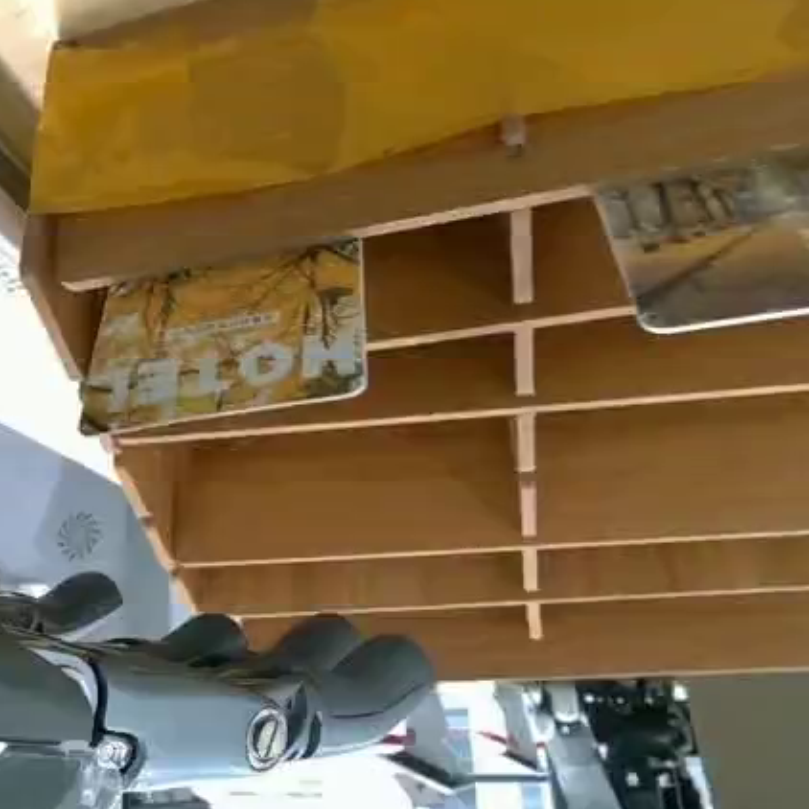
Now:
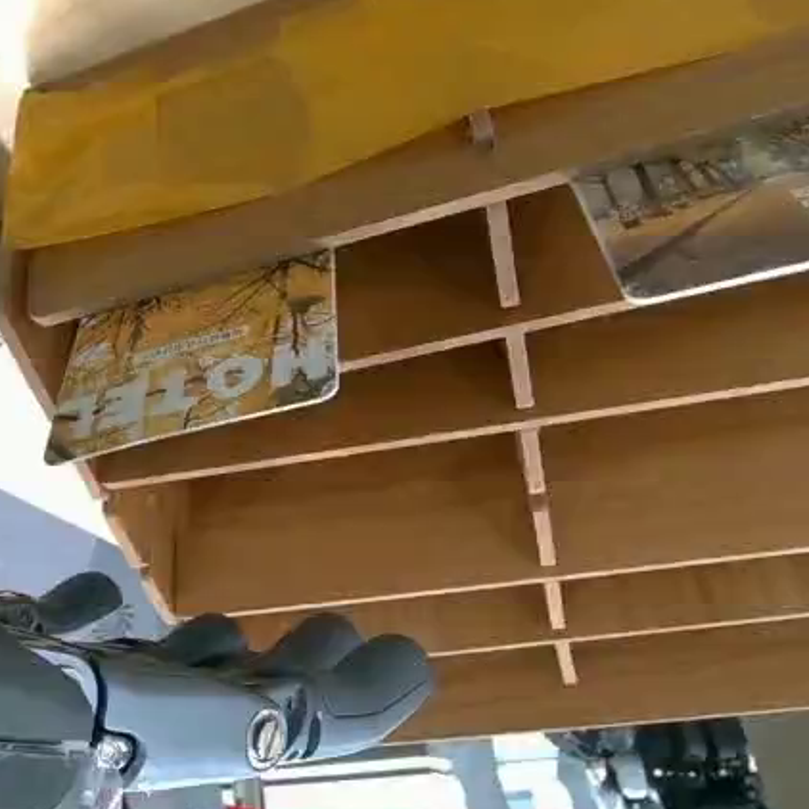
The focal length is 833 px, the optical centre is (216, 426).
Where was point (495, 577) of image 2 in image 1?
[478, 543]
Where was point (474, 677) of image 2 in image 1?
[447, 629]
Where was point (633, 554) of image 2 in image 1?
[608, 531]
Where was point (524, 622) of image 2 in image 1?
[498, 581]
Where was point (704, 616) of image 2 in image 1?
[665, 587]
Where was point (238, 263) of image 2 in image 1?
[269, 247]
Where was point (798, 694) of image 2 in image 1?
[740, 660]
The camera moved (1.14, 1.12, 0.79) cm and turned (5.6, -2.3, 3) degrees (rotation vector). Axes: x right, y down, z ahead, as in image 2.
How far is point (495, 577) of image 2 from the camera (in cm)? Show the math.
Same point in image 1: (478, 543)
Lens distortion: small
With the camera's turn undone = (478, 543) rotated by (-5.6, 2.3, -3) degrees = (529, 614)
Parallax in y = 614 - 577 = 37 px
Pixels from centre = 614 - 426 = 188 px
Depth = (focal length × move down - pixels from centre × move ahead) / parallax = (833 × 1.12 - 188 × 0.79) / 37 = (932.96 - 148.52) / 37 = 784.44 / 37 = 21.2 cm
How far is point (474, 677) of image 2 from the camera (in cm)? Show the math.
Same point in image 1: (447, 629)
Lens distortion: small
With the camera's turn undone = (447, 629) rotated by (-5.6, 2.3, -3) degrees = (504, 707)
Parallax in x = 504 - 474 = 30 px
Pixels from centre = 504 - 216 = 288 px
Depth = (focal length × move right - pixels from centre × move ahead) / parallax = (833 × 1.14 - 288 × 0.79) / 30 = (949.62 - 227.52) / 30 = 722.1 / 30 = 24.1 cm
